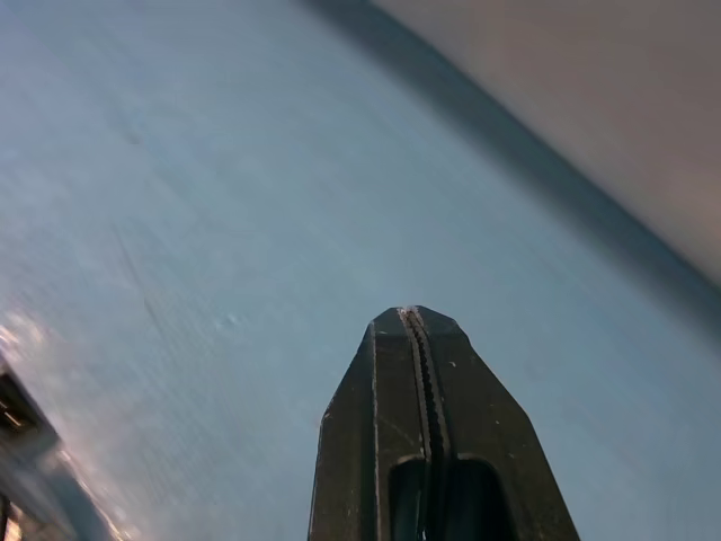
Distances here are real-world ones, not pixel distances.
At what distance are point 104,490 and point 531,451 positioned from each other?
0.17m

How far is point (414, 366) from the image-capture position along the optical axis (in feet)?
0.24

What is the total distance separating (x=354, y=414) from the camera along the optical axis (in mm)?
67

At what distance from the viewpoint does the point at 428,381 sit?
0.07 m

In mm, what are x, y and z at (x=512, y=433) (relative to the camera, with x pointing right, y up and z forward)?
(23, -23, 63)

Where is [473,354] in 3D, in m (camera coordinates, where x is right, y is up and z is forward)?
(0.020, -0.014, 0.076)

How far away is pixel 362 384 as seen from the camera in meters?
0.07

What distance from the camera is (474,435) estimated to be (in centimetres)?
6.2

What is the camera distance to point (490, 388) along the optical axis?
0.229ft

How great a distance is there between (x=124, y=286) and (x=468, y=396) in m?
0.20

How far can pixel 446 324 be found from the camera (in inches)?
3.29

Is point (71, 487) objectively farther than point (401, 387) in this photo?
Yes

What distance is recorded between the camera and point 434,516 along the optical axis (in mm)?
66

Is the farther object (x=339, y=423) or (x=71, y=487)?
(x=71, y=487)

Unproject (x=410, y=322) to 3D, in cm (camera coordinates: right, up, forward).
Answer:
(1.1, -1.0, 8.5)

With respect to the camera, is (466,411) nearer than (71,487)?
Yes

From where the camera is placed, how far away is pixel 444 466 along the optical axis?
60mm

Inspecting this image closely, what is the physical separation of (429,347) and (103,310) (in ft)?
0.62

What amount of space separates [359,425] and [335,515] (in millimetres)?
13

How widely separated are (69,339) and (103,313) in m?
0.02
